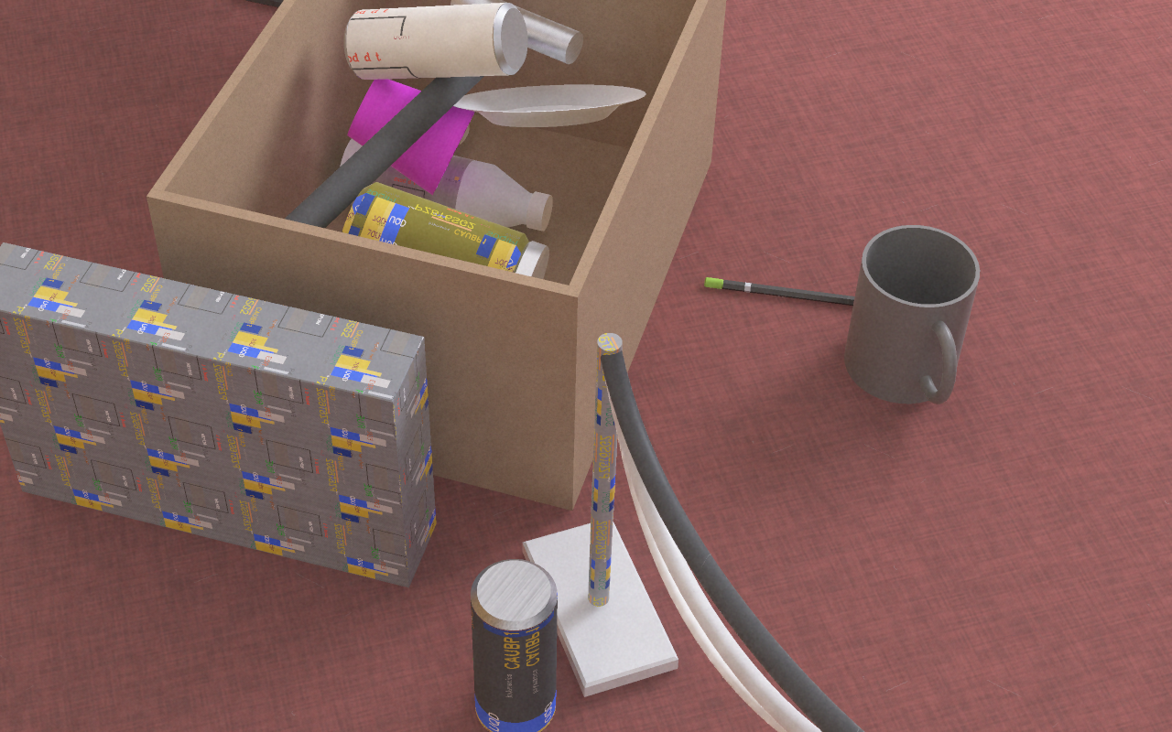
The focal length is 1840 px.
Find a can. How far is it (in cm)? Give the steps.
Location: (436, 41)
Edges: (343, 44), (527, 38)
Apparent span = √((527 − 343)² + (44 − 38)²) = 184 px
Actual span ≈ 14.1 cm
Depth = focal length × actual span ÷ apparent span = 1840 × 14.1 ÷ 184 = 141.0 cm
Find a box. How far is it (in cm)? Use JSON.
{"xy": [216, 414], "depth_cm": 119.2}
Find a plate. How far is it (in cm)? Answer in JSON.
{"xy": [548, 102], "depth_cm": 148.4}
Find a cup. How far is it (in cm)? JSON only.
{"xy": [428, 148], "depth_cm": 141.0}
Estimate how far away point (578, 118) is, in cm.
139.3
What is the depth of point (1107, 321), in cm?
146.6
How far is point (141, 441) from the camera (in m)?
1.238
